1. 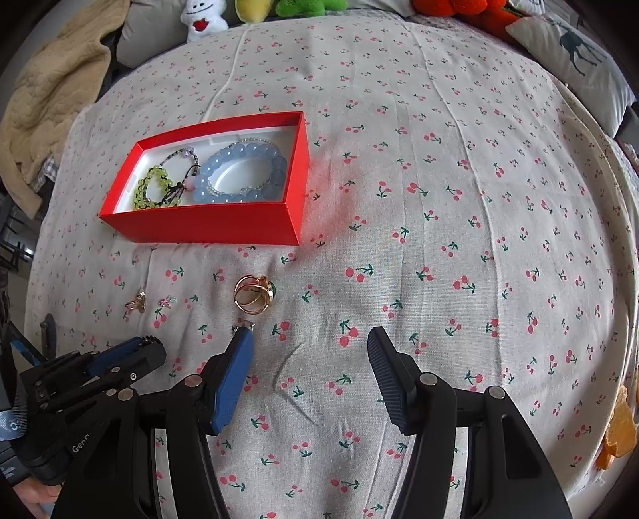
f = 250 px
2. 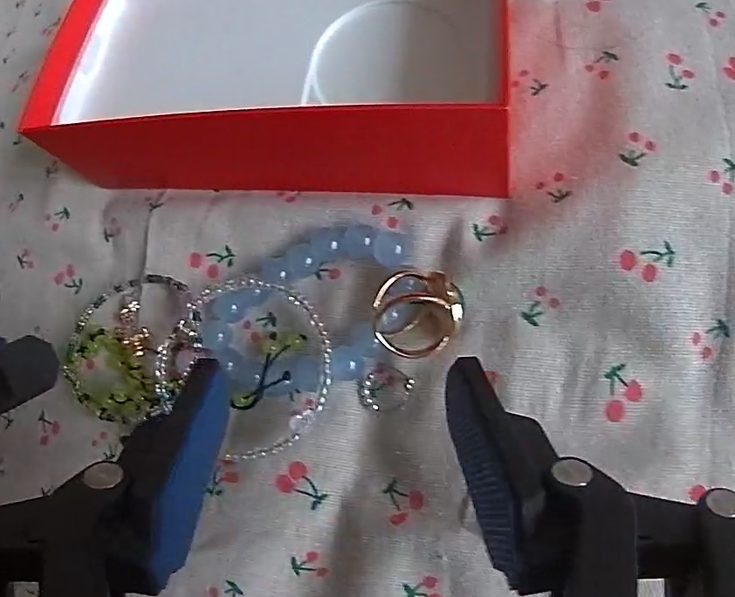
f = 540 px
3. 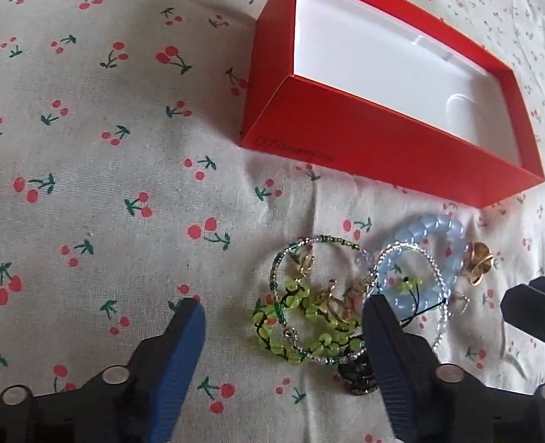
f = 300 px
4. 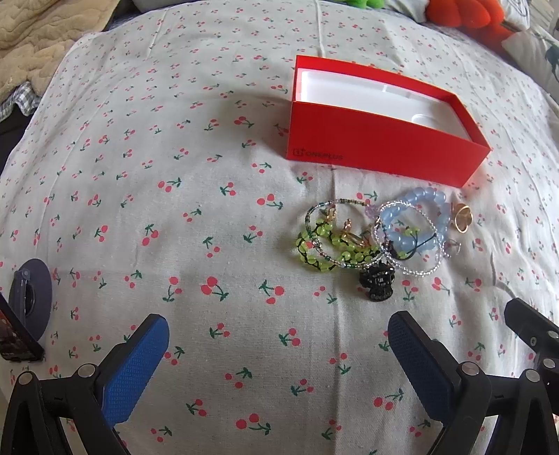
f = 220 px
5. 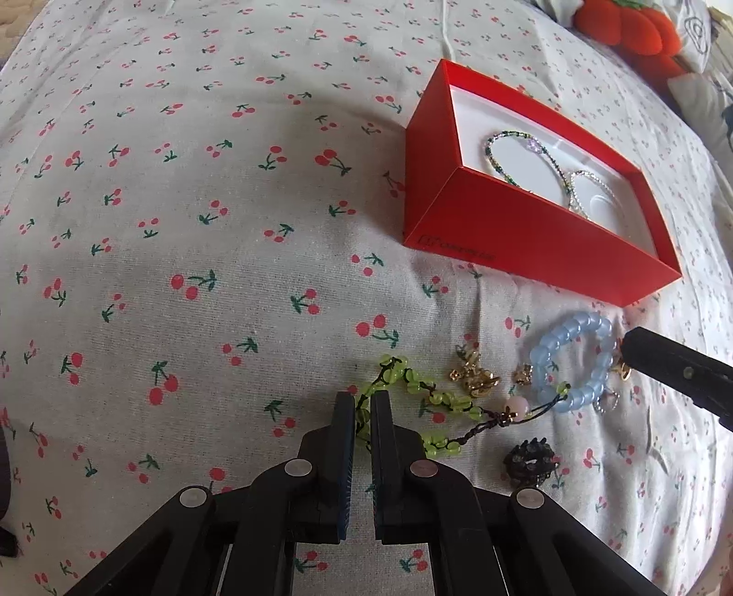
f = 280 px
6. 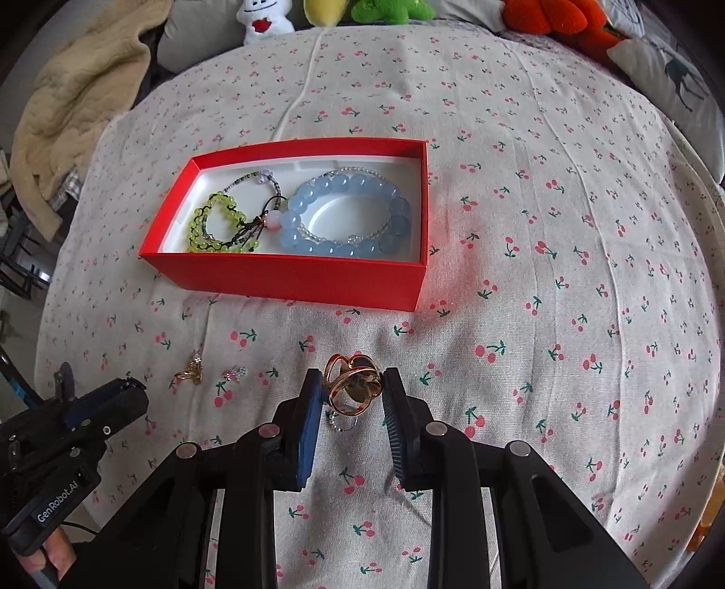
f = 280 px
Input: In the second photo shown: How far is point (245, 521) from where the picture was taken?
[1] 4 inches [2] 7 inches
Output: 2
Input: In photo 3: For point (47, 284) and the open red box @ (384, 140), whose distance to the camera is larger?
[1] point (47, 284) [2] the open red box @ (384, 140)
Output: 2
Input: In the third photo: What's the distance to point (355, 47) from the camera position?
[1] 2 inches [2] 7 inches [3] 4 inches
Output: 2
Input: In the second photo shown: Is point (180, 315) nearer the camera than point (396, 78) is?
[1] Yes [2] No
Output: 2
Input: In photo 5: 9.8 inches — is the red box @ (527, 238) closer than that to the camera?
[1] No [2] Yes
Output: 2
